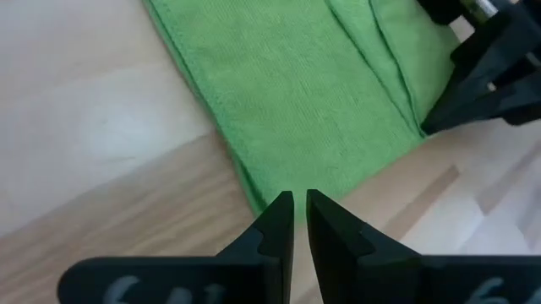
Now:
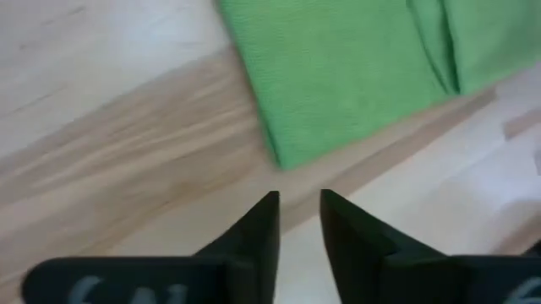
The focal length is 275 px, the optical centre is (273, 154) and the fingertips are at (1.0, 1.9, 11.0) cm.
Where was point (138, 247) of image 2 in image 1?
out of view
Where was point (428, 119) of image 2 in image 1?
[409, 197]
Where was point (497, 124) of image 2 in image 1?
[470, 199]
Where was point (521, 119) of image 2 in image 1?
[491, 191]
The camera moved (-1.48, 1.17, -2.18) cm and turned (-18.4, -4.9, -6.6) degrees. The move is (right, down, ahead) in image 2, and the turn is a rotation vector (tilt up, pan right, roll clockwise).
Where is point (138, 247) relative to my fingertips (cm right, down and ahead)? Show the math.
In image 1: out of view, so can't triangulate
Estimated depth ≈ 13.4 cm
Right of the camera = (x − centre x) × depth ÷ focal length = (138 − 273) × 13.4 ÷ 275 = -6.6 cm
Down from the camera = (y − centre y) × depth ÷ focal length = (247 − 154) × 13.4 ÷ 275 = 4.5 cm
Offset = (right, down, depth) − fingertips = (-6.6, 4.5, 13.4) − (1.0, 1.9, 11.0) = (-7.6, 2.6, 2.4) cm
Between the fingers? no
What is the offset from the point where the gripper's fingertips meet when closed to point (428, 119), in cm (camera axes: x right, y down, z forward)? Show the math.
In image 1: (409, 197)
Lens distortion: too large to triangulate
Estimated depth ≈ 18.2 cm
Right of the camera = (x − centre x) × depth ÷ focal length = (428 − 273) × 18.2 ÷ 275 = 10.3 cm
Down from the camera = (y − centre y) × depth ÷ focal length = (119 − 154) × 18.2 ÷ 275 = -2.3 cm
Offset = (right, down, depth) − fingertips = (10.3, -2.3, 18.2) − (1.0, 1.9, 11.0) = (9.3, -4.2, 7.2) cm
Between the fingers? no
